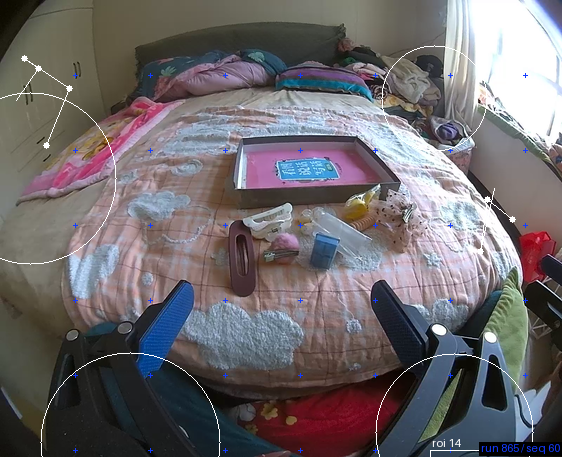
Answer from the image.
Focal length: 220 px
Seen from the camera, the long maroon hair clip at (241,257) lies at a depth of 0.280 m.
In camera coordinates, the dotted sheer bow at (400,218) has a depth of 0.301 m.
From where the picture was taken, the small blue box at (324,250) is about 0.269 m away.
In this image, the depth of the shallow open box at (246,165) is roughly 0.463 m.
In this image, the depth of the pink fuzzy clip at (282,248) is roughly 0.275 m.
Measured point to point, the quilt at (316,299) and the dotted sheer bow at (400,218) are 0.182 m apart.
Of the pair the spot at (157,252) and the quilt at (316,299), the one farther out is the spot at (157,252).
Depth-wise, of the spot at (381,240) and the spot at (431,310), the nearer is the spot at (431,310).
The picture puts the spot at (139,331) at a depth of 0.064 m.
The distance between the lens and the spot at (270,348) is 0.227 m.
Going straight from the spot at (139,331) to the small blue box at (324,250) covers 0.234 m.
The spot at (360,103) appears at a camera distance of 0.972 m.
